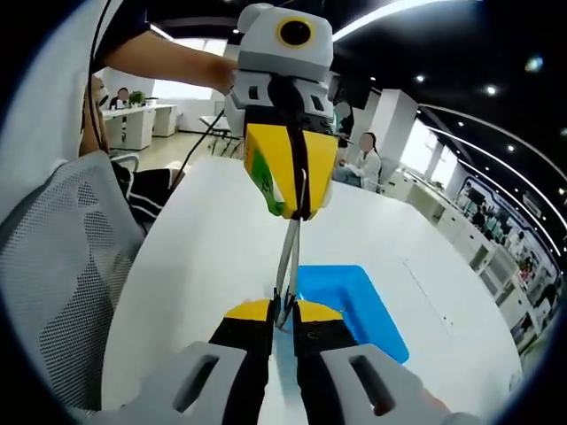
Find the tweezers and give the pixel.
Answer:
[287, 254]

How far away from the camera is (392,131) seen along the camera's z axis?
3.25 metres

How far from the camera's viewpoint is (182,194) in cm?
38.0

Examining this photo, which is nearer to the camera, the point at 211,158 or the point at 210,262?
the point at 210,262

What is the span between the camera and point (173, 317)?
166 millimetres

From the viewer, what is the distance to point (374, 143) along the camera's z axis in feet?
6.68

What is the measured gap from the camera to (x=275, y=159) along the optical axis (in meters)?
0.09

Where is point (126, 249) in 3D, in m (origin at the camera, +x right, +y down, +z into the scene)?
(-0.247, 0.051, 0.210)

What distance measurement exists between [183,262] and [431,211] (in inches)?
139.58

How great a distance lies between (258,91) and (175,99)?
185.83 inches

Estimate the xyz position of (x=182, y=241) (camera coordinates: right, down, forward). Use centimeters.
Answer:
(-16.7, 4.0, 27.2)

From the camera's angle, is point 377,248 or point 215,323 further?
point 377,248

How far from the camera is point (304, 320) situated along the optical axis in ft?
0.28

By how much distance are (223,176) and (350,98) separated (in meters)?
1.63

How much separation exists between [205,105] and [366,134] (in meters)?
3.44

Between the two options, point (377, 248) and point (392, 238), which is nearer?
point (377, 248)

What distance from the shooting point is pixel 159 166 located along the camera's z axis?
6.548 feet

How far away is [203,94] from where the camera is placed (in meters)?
3.25
